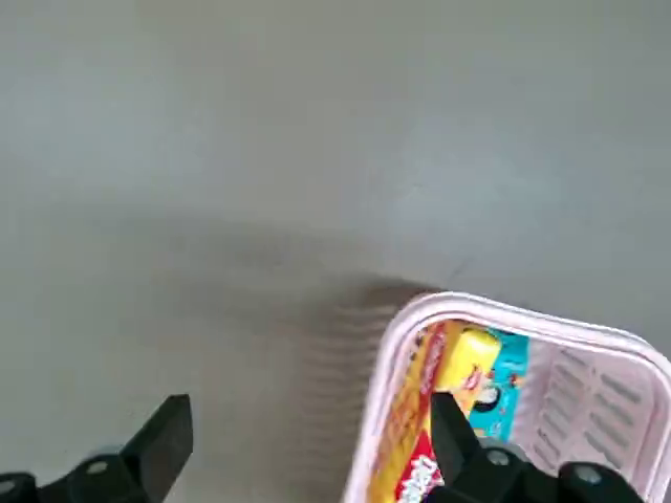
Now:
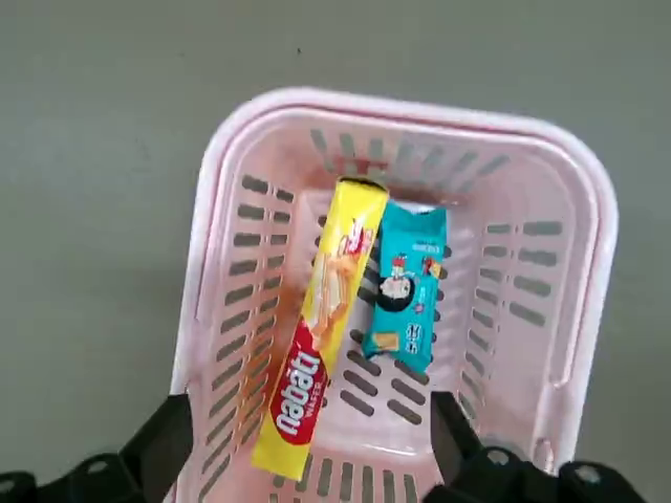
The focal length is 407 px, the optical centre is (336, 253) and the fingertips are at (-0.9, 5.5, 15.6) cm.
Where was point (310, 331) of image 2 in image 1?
[431, 442]
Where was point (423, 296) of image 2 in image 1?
[506, 401]
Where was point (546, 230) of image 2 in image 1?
[623, 390]
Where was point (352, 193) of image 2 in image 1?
[474, 343]
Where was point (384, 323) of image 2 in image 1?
[476, 420]
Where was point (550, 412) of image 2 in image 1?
out of view
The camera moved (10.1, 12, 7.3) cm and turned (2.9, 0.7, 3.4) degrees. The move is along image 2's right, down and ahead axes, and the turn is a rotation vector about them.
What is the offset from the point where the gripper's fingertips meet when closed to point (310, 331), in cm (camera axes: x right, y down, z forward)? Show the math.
Same point in image 1: (431, 442)
Lens distortion: small
With the camera's turn undone = (431, 442) rotated by (-2.9, -0.7, -3.4) degrees = (440, 461)
Parallax in x = 440 - 310 = 130 px
Pixels from centre = 440 - 336 = 104 px
Depth = (focal length · move right - pixels from centre · move ahead) / parallax = (407 · 10.1 - 104 · 7.3) / 130 = (4110.7 - 759.2) / 130 = 3351.5 / 130 = 25.8 cm
Right of the camera = (x - centre x) · depth / focal length = (310 - 336) · 25.8 / 407 = -1.6 cm
Down from the camera = (y - centre y) · depth / focal length = (331 - 253) · 25.8 / 407 = 4.9 cm
From the fingertips = (right, down, depth) - fingertips = (-1.6, 4.9, 25.8) - (-0.9, 5.5, 15.6) = (-0.7, -0.6, 10.2) cm
Between the fingers? no
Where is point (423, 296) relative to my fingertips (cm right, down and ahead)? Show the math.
Same point in image 1: (506, 401)
Lens distortion: small
With the camera's turn undone = (506, 401) rotated by (-2.9, -0.7, -3.4) degrees = (513, 413)
Parallax in y = 413 - 296 = 117 px
Pixels from centre = 413 - 253 = 160 px
Depth = (focal length · move down - pixels from centre · move ahead) / parallax = (407 · 12 - 160 · 7.3) / 117 = (4884 - 1168) / 117 = 3716 / 117 = 31.8 cm
Right of the camera = (x - centre x) · depth / focal length = (423 - 336) · 31.8 / 407 = 6.8 cm
Down from the camera = (y - centre y) · depth / focal length = (296 - 253) · 31.8 / 407 = 3.4 cm
From the fingertips = (right, down, depth) - fingertips = (6.8, 3.4, 31.8) - (-0.9, 5.5, 15.6) = (7.7, -2.1, 16.2) cm
Between the fingers? no
